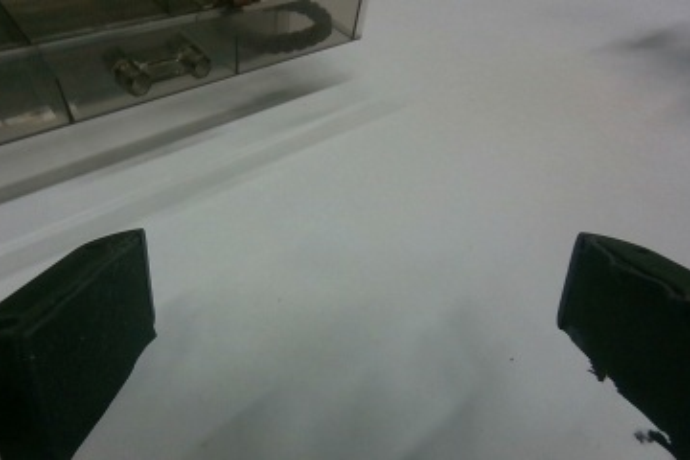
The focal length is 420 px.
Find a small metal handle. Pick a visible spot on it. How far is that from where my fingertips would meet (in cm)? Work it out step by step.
Where the fingertips would meet: pixel (351, 257), depth ≈ 11.4 cm
Small metal handle: pixel (137, 71), depth ≈ 15.1 cm
Forward = object depth - fingertip depth = 15.1 - 11.4 = 3.7 cm
Right of the fingertips ≈ -7.5 cm
Down from the fingertips ≈ -6.6 cm
Total distance = √(forward² + right² + down²) = √(3.7² + (-7.5)² + (-6.6)²) = 10.7 cm
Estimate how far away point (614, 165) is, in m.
0.225
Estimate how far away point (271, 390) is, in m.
0.128
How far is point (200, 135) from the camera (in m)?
0.211
